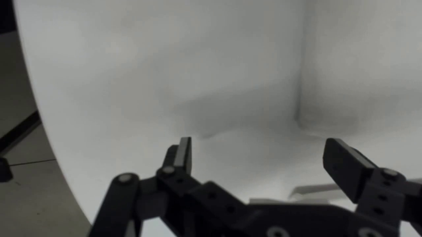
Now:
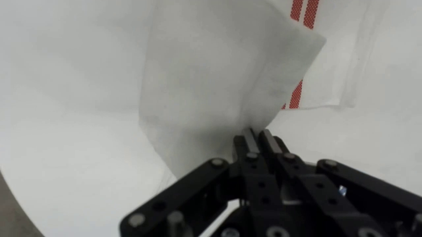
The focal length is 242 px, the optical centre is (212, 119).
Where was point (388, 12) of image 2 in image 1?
out of view
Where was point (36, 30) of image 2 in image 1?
[112, 131]
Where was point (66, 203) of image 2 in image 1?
out of view
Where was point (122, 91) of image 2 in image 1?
[208, 159]
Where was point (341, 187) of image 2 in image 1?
on the gripper
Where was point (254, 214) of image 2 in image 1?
on the gripper
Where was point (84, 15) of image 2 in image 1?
[150, 101]
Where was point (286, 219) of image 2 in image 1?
on the gripper
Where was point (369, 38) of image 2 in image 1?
out of view
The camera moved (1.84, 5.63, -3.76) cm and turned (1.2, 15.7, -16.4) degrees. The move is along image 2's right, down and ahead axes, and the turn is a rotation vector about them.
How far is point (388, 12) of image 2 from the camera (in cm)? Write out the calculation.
In image 1: out of view, so can't triangulate
Depth by eye ≈ 24.8 cm
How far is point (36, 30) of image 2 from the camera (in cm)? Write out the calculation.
In image 1: (112, 131)
Lens distortion: small
Corrected for the turn = (112, 131) rotated by (-1.2, -15.7, 16.4) degrees = (23, 94)
Shift in y = 94 − 30 = 64 px
Pixels from centre = 94 − 119 = -25 px
Depth = (focal length × move down − pixels from centre × move ahead) ÷ shift = (242 × 5.63 − (-25) × (-3.76)) ÷ 64 = (1362.46 − 94) ÷ 64 = 1268.46 ÷ 64 = 19.8 cm
